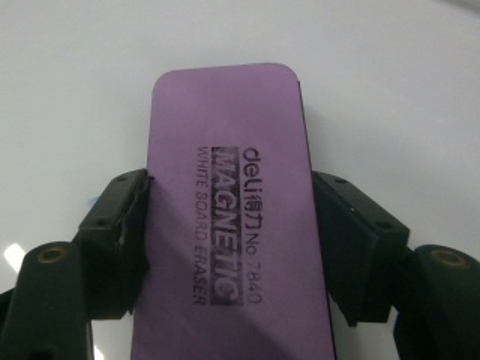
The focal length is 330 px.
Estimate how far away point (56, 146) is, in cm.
14.5
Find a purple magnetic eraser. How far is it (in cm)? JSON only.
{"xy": [231, 305], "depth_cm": 7.5}
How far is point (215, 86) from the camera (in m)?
0.10
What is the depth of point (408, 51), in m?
0.14
